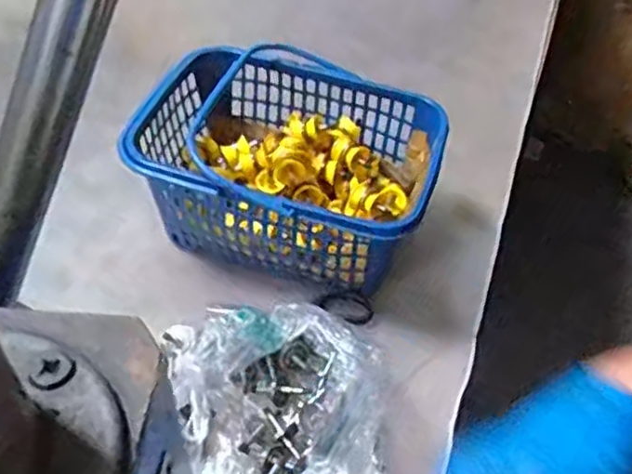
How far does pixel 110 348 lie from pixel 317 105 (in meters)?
0.526

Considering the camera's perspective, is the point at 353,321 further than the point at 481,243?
No

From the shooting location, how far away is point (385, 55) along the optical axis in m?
0.831

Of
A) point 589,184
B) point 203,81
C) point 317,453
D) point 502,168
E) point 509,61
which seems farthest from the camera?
point 589,184

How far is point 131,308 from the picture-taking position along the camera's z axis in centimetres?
57.4

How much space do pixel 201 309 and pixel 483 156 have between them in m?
0.350

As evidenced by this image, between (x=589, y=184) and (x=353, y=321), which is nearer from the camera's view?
(x=353, y=321)

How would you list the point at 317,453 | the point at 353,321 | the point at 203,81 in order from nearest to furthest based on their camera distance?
the point at 317,453 → the point at 353,321 → the point at 203,81

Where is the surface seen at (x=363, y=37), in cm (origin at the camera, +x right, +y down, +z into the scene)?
(5.8, -24.3, 85.2)

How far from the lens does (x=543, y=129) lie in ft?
5.146

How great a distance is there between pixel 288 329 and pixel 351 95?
0.228 m

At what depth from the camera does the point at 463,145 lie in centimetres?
74.0

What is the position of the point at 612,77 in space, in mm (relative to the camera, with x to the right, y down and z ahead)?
(643, -346, 1489)

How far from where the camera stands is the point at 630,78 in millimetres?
1485

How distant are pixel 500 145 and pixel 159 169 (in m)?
0.395

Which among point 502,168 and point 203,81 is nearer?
point 203,81

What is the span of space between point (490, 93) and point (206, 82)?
0.337 m

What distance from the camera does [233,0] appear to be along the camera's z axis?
3.045 ft

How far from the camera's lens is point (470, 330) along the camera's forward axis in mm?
584

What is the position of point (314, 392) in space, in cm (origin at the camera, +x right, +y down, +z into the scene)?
(-0.1, 11.4, 51.6)

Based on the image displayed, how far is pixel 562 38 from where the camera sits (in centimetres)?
144.3

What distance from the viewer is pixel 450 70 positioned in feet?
2.662

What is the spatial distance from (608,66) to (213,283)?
120.6 cm
